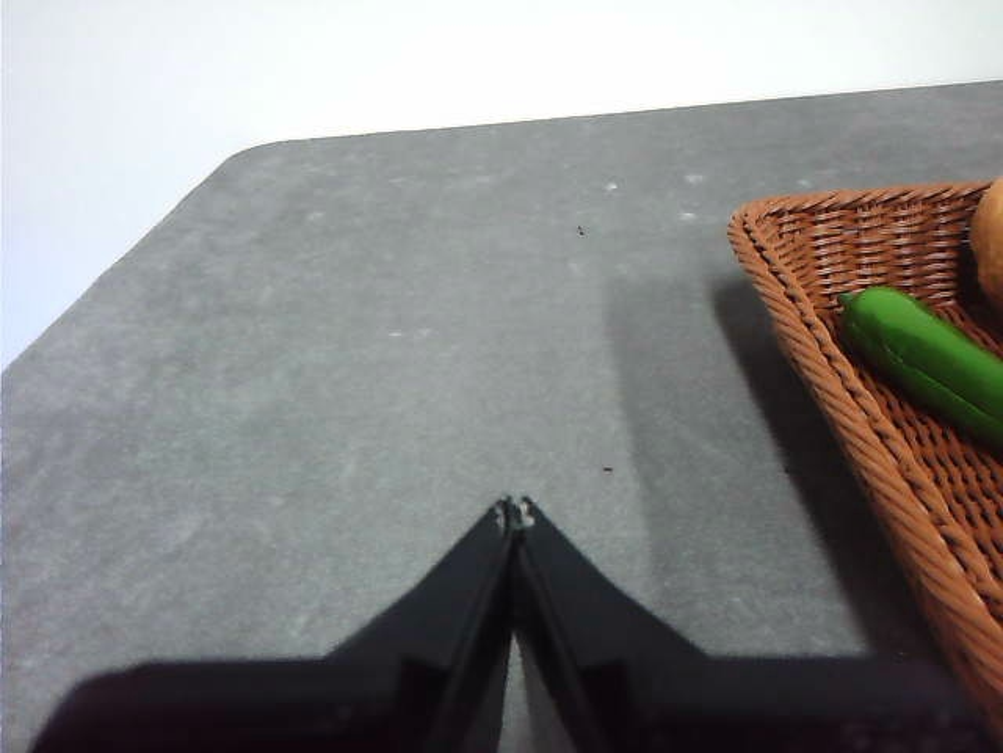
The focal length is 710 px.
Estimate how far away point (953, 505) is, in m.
0.257
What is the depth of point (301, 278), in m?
0.480
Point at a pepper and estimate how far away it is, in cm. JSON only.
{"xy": [923, 360], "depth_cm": 29.0}
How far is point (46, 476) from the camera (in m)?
0.334
